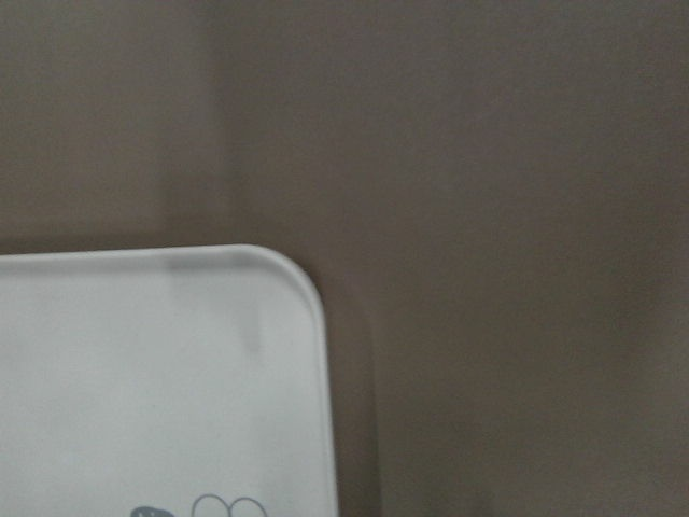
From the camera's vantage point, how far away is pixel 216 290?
216mm

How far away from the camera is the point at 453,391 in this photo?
199 millimetres

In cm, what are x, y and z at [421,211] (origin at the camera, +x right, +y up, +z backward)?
(2.9, 1.7, -19.1)

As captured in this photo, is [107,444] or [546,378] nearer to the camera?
[546,378]

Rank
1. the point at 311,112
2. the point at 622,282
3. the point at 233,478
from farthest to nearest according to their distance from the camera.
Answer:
the point at 233,478, the point at 311,112, the point at 622,282

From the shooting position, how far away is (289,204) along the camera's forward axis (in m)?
0.205

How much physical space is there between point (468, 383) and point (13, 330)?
0.718 ft

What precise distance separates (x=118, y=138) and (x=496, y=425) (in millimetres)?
204

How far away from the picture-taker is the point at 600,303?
0.179 m

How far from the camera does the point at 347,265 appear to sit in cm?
20.2

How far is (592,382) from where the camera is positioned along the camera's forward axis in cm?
18.4

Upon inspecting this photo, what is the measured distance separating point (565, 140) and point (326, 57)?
94 millimetres

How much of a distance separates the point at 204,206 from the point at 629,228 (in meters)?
0.167

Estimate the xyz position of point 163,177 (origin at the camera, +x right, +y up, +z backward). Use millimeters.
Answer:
(-81, 35, -221)

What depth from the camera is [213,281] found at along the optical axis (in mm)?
216

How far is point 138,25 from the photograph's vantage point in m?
0.213

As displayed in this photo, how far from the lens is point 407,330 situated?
0.655ft

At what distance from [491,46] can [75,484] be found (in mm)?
274

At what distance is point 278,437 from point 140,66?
0.563 ft

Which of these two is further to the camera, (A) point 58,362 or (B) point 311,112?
(A) point 58,362

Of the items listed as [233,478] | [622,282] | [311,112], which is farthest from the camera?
[233,478]

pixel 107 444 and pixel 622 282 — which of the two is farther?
pixel 107 444

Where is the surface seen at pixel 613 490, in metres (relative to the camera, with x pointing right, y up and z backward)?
(0.101, -0.089, -0.188)
